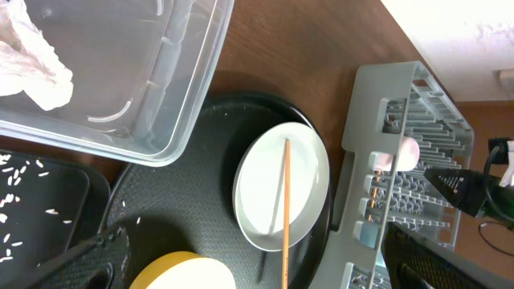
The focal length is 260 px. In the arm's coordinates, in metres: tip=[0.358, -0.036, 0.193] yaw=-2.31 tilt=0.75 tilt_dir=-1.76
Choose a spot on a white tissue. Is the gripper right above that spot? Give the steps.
White tissue: pixel (34, 73)
Where the gripper would land: (127, 164)
Offset right in the picture ≈ -0.063 m
Offset up in the picture ≈ 0.071 m
Picture right, in the arm's axes = (cos(yaw), sin(yaw)) = (cos(-2.31), sin(-2.31)) = (-0.674, -0.739)
Picture up, in the arm's axes = (-sin(yaw), cos(yaw)) = (0.739, -0.674)
Move = offset right × picture right + offset up × picture up = -0.063 × (-0.674, -0.739) + 0.071 × (0.739, -0.674) = (0.095, -0.001) m
New position = tip + move = (0.358, -0.036) + (0.095, -0.001) = (0.453, -0.037) m
Distance to move = √(0.095² + (-0.001)²) = 0.095 m
Lined up (within 0.02 m)? 0.095 ≥ 0.02, so no
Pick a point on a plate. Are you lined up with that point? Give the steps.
Plate: pixel (258, 193)
Where the gripper would land: (127, 164)
Offset right in the picture ≈ 0.168 m
Offset up in the picture ≈ -0.057 m
Picture right, in the arm's axes = (cos(yaw), sin(yaw)) = (cos(-2.31), sin(-2.31)) = (-0.674, -0.739)
Picture up, in the arm's axes = (-sin(yaw), cos(yaw)) = (0.739, -0.674)
Move = offset right × picture right + offset up × picture up = 0.168 × (-0.674, -0.739) + (-0.057) × (0.739, -0.674) = (-0.155, -0.086) m
New position = tip + move = (0.358, -0.036) + (-0.155, -0.086) = (0.203, -0.122) m
Distance to move = √((-0.155)² + (-0.086)²) = 0.177 m
Lined up (within 0.02 m)? 0.177 ≥ 0.02, so no
